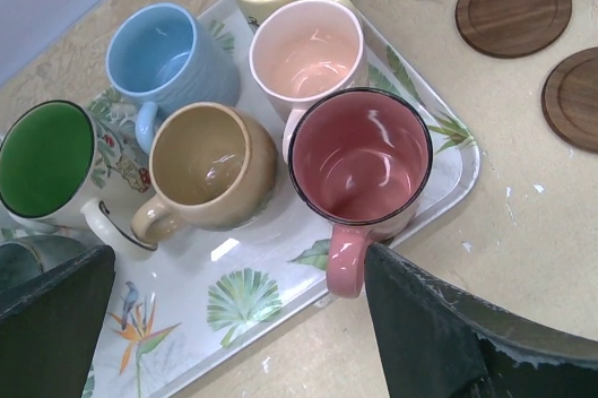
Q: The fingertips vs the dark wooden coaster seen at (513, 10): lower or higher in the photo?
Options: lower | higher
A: lower
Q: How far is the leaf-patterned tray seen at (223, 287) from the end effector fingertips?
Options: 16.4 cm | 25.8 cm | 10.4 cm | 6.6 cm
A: 25.8 cm
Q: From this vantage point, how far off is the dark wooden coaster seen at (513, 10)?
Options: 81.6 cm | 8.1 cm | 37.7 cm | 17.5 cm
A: 37.7 cm
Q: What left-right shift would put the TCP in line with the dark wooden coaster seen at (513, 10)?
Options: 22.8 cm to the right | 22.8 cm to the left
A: 22.8 cm to the right
